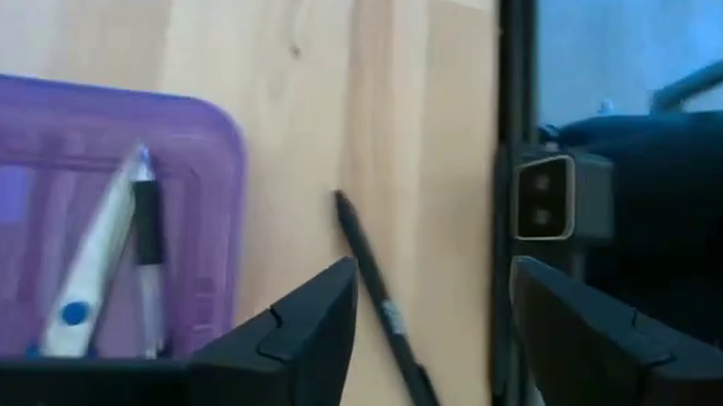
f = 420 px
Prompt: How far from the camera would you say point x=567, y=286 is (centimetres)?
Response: 8.3 cm

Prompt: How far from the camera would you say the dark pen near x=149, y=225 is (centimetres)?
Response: 19.5 cm

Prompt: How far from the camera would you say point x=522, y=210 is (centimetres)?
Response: 22.6 cm

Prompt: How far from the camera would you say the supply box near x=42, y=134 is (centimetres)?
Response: 19.7 cm

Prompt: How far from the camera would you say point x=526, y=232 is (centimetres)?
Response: 22.1 cm

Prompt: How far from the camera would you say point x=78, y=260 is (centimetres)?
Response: 19.1 cm

